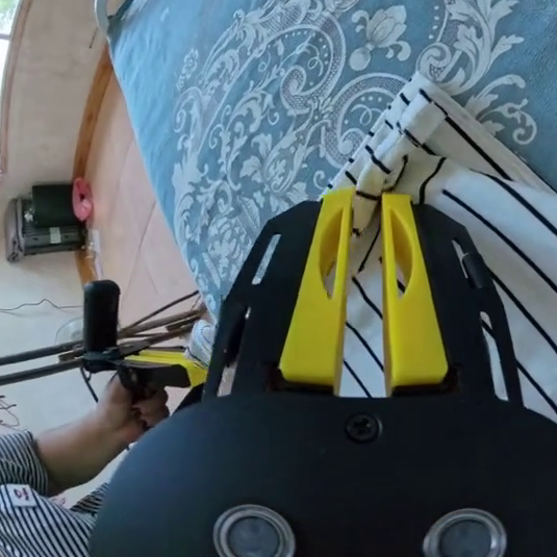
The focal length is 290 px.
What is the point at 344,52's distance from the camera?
24.0 centimetres

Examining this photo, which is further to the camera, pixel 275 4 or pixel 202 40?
pixel 202 40

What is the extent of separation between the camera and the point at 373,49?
0.702 ft

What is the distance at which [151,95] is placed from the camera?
58.4 centimetres

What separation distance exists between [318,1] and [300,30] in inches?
1.74

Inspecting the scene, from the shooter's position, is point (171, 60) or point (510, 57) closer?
point (510, 57)

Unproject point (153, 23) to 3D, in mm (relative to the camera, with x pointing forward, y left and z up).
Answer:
(562, 392, 623)

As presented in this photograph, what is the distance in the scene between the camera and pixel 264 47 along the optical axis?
322 mm

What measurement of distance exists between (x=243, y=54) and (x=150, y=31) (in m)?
0.484

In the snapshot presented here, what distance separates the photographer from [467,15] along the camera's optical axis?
0.140 metres

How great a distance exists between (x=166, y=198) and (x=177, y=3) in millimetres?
463

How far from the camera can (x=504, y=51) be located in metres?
0.134

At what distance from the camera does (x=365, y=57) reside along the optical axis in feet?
0.730

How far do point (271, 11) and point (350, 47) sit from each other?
176mm

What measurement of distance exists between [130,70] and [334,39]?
0.733m

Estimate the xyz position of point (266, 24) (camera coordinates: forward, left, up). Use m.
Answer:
(0.313, 0.043, 0.347)

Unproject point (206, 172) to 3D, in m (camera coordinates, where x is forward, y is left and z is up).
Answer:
(0.455, 0.123, 0.164)

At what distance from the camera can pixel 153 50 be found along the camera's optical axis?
1.857ft

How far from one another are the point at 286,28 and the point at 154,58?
0.465 m

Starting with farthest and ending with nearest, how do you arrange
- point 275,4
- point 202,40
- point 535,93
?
1. point 202,40
2. point 275,4
3. point 535,93

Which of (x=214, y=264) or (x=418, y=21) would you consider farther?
(x=214, y=264)

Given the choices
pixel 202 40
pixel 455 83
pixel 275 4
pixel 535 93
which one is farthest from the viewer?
pixel 202 40

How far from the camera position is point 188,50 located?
459 mm
